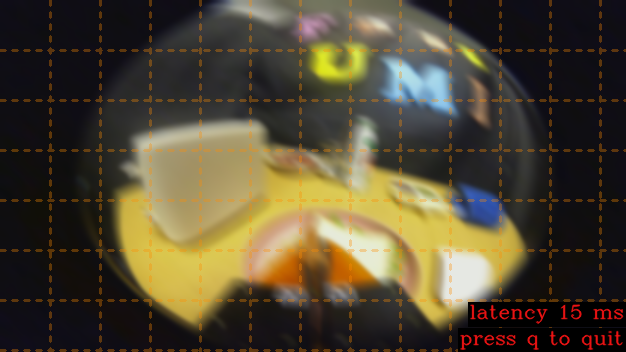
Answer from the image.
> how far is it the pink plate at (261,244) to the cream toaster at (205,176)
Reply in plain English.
Just about 12.6 cm.
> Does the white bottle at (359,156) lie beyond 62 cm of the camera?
No
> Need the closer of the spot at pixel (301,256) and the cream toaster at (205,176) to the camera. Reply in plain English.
Looks like the spot at pixel (301,256).
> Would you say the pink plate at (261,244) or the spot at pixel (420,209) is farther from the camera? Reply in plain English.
Looks like the spot at pixel (420,209).
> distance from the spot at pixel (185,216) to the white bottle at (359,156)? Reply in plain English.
I'd say 36.6 cm.
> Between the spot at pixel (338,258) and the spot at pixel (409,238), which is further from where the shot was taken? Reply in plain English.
The spot at pixel (409,238) is the more distant one.
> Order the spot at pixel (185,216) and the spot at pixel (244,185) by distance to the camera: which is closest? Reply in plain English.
the spot at pixel (185,216)
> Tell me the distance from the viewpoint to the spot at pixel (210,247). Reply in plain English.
17.4 cm.
